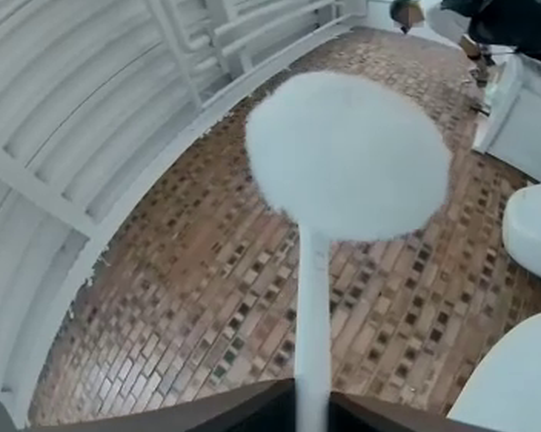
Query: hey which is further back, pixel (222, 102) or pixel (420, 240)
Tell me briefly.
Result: Pixel (222, 102), it's more distant.
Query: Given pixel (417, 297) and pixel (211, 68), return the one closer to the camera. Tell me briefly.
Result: Pixel (417, 297) is closest.
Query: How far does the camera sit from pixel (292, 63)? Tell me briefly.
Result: Maybe 2.06 metres.
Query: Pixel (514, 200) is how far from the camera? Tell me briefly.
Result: Roughly 0.68 metres from the viewpoint.
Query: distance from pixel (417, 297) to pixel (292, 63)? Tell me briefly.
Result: roughly 2.21 metres
